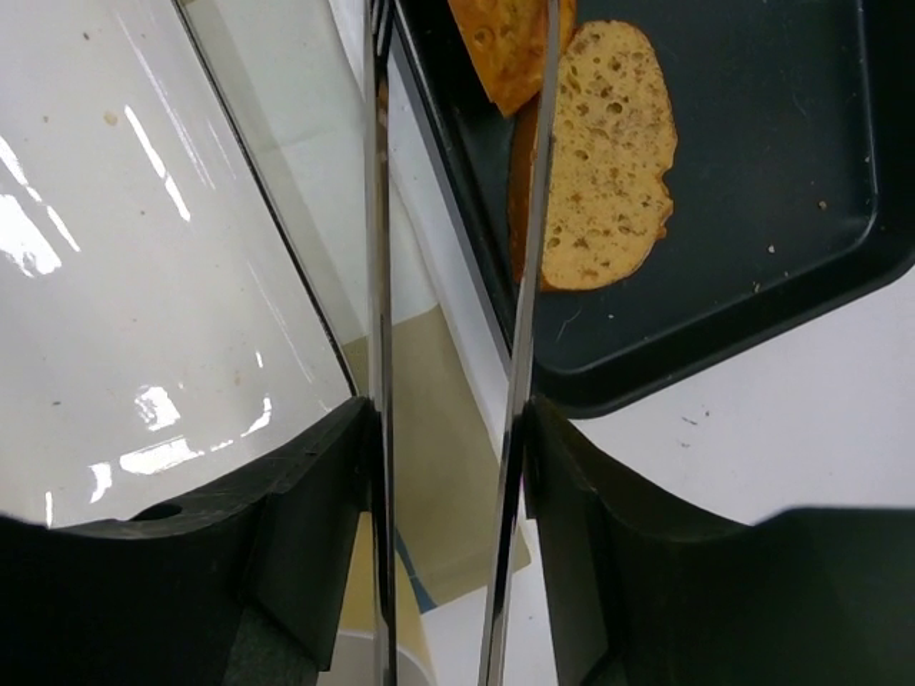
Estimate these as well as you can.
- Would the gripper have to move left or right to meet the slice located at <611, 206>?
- Right.
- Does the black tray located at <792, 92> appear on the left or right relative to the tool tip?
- Right.
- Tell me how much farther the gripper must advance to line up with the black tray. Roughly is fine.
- 19 cm.
